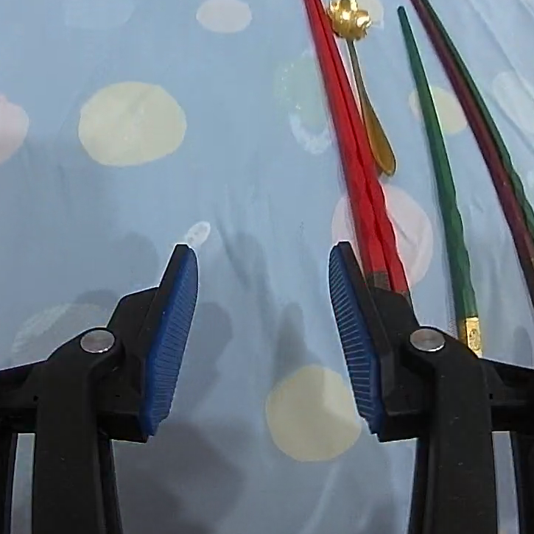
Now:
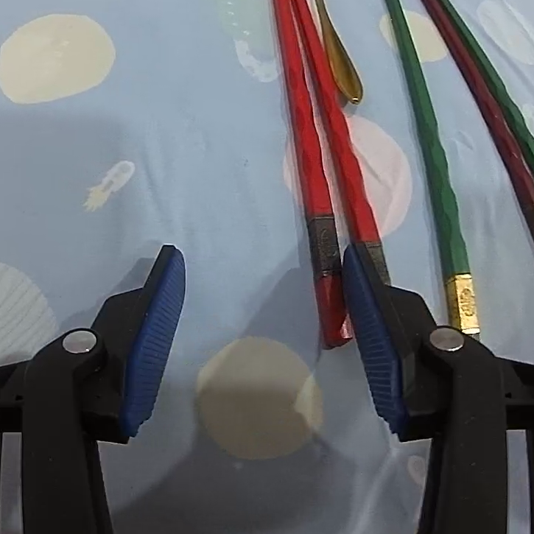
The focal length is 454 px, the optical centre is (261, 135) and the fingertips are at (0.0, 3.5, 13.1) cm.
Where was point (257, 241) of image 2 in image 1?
[312, 292]
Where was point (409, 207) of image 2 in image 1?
[431, 261]
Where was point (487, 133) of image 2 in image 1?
[496, 198]
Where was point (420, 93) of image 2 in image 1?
[442, 163]
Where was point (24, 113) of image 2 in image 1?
[105, 172]
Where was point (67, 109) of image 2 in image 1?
[145, 172]
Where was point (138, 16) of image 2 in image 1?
[204, 88]
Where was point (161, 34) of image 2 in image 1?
[225, 107]
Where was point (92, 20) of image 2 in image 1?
[164, 91]
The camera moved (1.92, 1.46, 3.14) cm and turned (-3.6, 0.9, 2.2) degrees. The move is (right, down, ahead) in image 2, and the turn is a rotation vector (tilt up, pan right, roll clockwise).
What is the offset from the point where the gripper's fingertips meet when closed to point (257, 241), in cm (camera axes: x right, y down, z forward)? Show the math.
In image 1: (312, 292)
Lens distortion: small
Corrected for the turn = (312, 292) rotated by (3.6, -0.9, -2.2) degrees = (309, 259)
Parallax in x = 309 − 257 = 52 px
Pixels from centre = 309 − 261 = 48 px
Depth = (focal length × move right − pixels from centre × move ahead) ÷ parallax = (454 × 1.92 − 48 × 3.14) ÷ 52 = (871.68 − 150.72) ÷ 52 = 720.96 ÷ 52 = 13.9 cm
Right of the camera = (x − centre x) × depth ÷ focal length = (257 − 261) × 13.9 ÷ 454 = -0.1 cm
Down from the camera = (y − centre y) × depth ÷ focal length = (241 − 135) × 13.9 ÷ 454 = 3.2 cm
Offset = (right, down, depth) − fingertips = (-0.1, 3.2, 13.9) − (0.0, 3.5, 13.1) = (-0.1, -0.3, 0.8) cm
Would the fingertips close on that exact spot? maybe
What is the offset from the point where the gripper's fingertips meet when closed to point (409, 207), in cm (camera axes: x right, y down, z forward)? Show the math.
In image 1: (431, 261)
Lens distortion: too large to triangulate
Depth by eye ≈ 14.8 cm
Right of the camera ≈ 5.1 cm
Down from the camera ≈ 2.4 cm
Offset = (right, down, depth) − fingertips = (5.1, 2.4, 14.8) − (0.0, 3.5, 13.1) = (5.1, -1.1, 1.7) cm
Would the fingertips close on that exact spot? no
